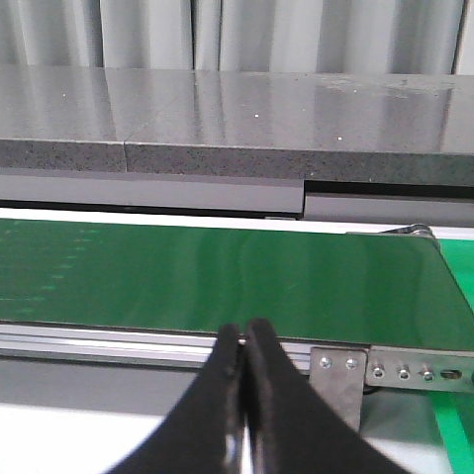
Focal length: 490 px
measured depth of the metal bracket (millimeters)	303
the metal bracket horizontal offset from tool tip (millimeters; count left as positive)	-57
